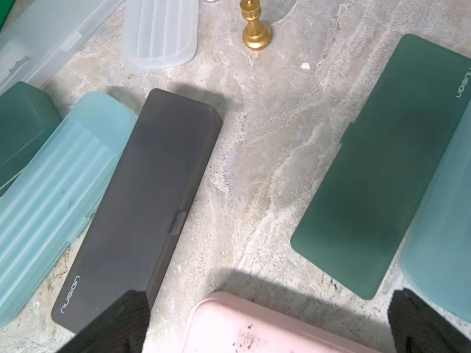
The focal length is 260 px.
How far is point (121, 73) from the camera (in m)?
0.276
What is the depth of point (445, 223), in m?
0.189
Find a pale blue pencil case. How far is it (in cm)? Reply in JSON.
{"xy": [6, 258], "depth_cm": 24.1}
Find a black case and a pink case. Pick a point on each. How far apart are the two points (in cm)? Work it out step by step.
Black case: pixel (130, 241), depth ≈ 21.0 cm
Pink case: pixel (246, 347), depth ≈ 17.6 cm
Offset across the image ≈ 11.3 cm
Depth offset = 21.0 - 17.6 = 3.4 cm
Straight-line distance = √(offset across the image² + depth offset²) = √(11.3² + 3.4²) = 11.8 cm
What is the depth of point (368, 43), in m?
0.245
